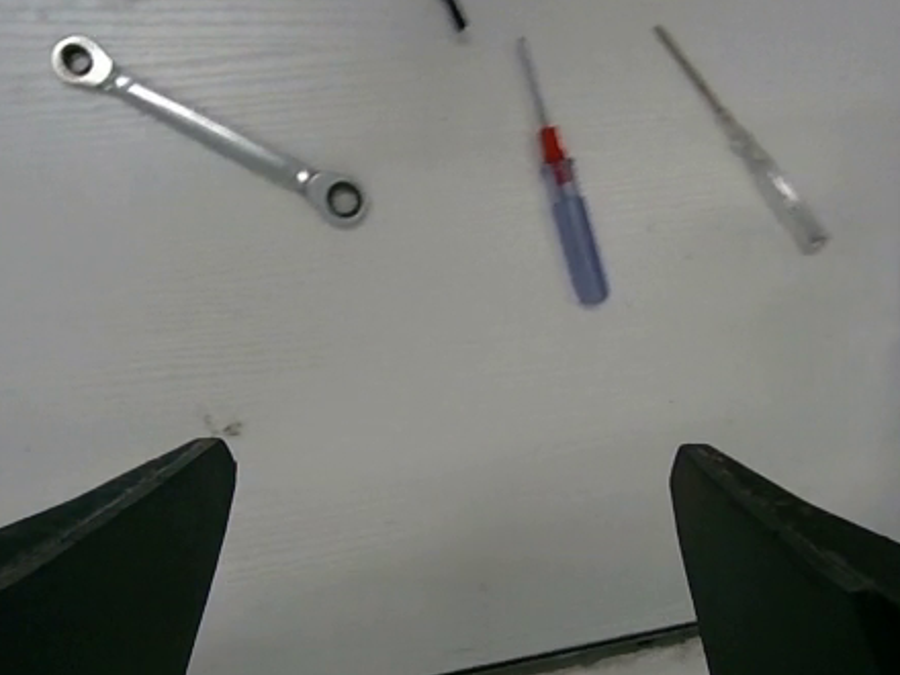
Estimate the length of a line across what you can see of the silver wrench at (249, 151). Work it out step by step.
True span ≈ 14.0 cm
Endpoints: (54, 48), (364, 213)
Apparent span = sqrt((364 - 54)^2 + (213 - 48)^2) = 351 px
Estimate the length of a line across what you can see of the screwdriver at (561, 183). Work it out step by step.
True span ≈ 12.6 cm
Endpoints: (520, 40), (596, 303)
Apparent span = sqrt((596 - 520)^2 + (303 - 40)^2) = 274 px
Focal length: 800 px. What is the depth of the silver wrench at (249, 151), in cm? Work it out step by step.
Depth = focal length * true span / apparent span = 800 * 14.0 / 351 = 31.9 cm
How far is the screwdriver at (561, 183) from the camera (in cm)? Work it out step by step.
Depth = focal length * true span / apparent span = 800 * 12.6 / 274 = 36.8 cm
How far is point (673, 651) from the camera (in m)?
0.422
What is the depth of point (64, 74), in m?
0.321
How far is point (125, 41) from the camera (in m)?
0.327
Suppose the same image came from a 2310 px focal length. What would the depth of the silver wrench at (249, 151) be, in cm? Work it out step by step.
Depth = focal length * true span / apparent span = 2310 * 14.0 / 351 = 92.1 cm
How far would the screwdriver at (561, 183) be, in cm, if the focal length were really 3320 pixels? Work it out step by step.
Depth = focal length * true span / apparent span = 3320 * 12.6 / 274 = 152.7 cm
